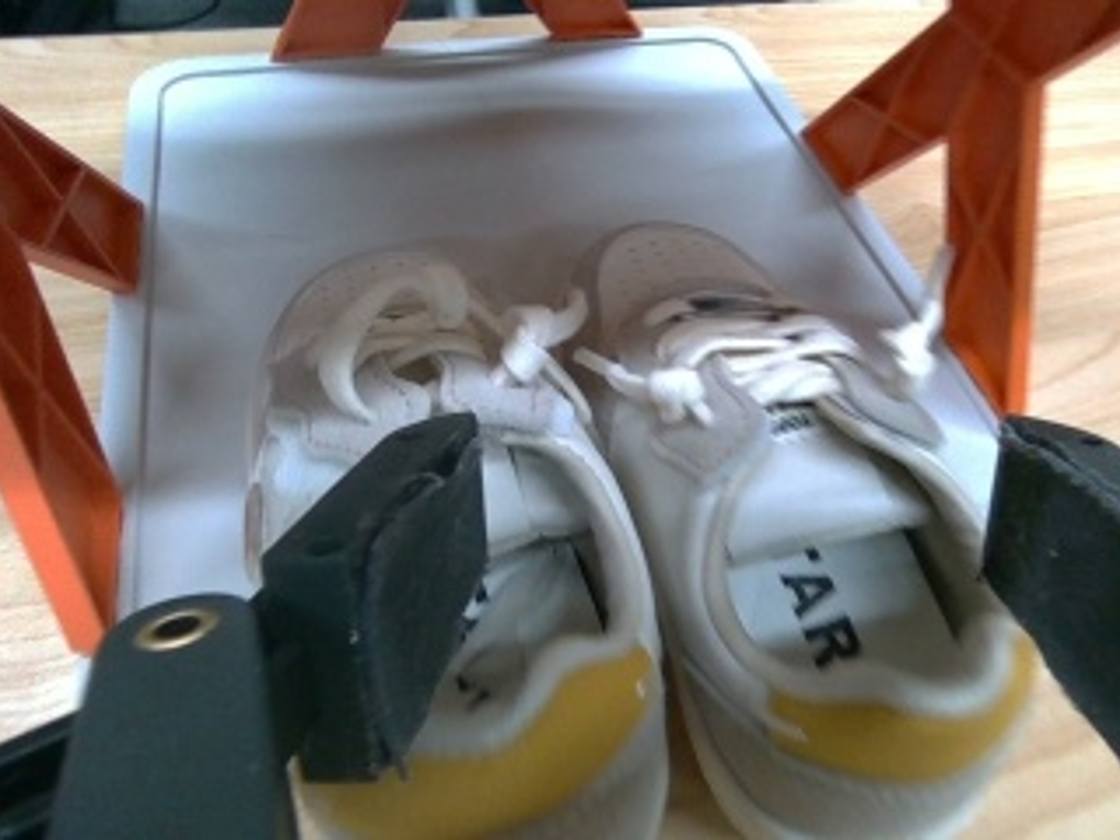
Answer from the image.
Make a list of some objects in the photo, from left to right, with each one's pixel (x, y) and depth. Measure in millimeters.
- white shoe: [547, 719], 100 mm
- white shoe: [841, 407], 148 mm

